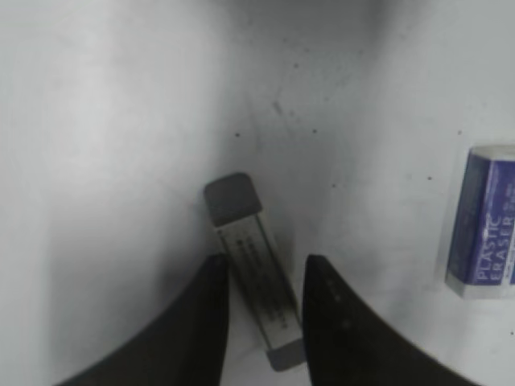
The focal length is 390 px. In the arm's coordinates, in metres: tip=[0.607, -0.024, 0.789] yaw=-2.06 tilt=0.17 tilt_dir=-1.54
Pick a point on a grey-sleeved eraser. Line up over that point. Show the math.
Grey-sleeved eraser: at (253, 269)
Spot straight below the gripper: (262, 281)
Error right in the picture ~ -0.003 m
Error up in the picture ~ 0.004 m
Picture right, in the arm's axes = (cos(yaw), sin(yaw)) = (cos(-2.06), sin(-2.06)) = (-0.470, -0.883)
Picture up, in the arm's axes = (-sin(yaw), cos(yaw)) = (0.883, -0.470)
Move = error right * picture right + error up * picture up = -0.003 * (-0.470, -0.883) + 0.004 * (0.883, -0.470) = (0.005, 0.001) m
Target = tip + move = (0.607, -0.024) + (0.005, 0.001) = (0.612, -0.023) m
Distance to move = sqrt(0.005**2 + 0.001**2) = 0.005 m
Lined up before moving (within 0.02 m)? 0.005 < 0.02, so yes
